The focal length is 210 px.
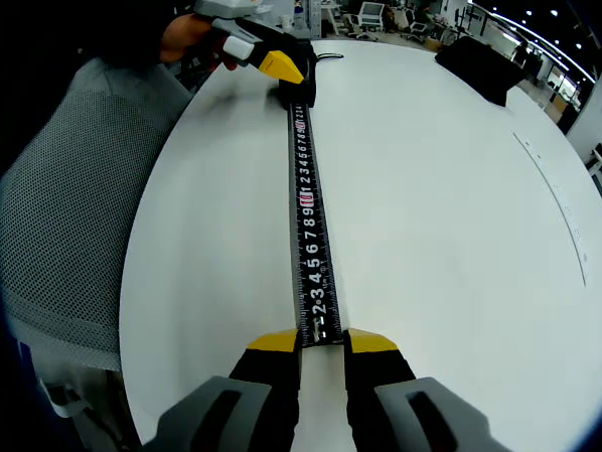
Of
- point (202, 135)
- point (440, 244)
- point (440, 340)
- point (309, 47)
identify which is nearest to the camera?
point (440, 340)

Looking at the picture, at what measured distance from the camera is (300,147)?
0.191 metres

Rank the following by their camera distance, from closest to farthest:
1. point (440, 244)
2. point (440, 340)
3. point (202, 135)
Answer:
point (440, 340) → point (440, 244) → point (202, 135)

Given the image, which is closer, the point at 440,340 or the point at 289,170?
the point at 440,340

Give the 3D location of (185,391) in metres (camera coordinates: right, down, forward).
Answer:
(-0.091, 0.123, 0.108)

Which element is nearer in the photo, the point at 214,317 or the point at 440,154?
the point at 214,317

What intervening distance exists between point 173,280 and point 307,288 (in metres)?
0.113

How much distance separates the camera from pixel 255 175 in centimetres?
19.2

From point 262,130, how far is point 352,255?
17.2cm

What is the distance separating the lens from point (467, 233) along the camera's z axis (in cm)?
14.5

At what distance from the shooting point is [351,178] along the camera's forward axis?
0.591 ft

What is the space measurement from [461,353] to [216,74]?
0.585 meters

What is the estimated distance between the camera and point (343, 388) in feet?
0.344

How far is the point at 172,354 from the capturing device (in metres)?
0.122

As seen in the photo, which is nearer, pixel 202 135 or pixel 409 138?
pixel 409 138

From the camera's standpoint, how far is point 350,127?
215mm

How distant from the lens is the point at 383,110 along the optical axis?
231 millimetres

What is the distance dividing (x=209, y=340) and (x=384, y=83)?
1.317ft

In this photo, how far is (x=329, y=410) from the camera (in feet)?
0.324

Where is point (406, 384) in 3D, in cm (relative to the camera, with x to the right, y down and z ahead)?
(3.5, 5.4, 5.2)

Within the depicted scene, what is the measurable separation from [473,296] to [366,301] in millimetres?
92

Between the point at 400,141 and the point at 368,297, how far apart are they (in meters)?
0.167

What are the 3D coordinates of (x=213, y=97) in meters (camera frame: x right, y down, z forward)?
(-0.151, -0.218, 0.294)
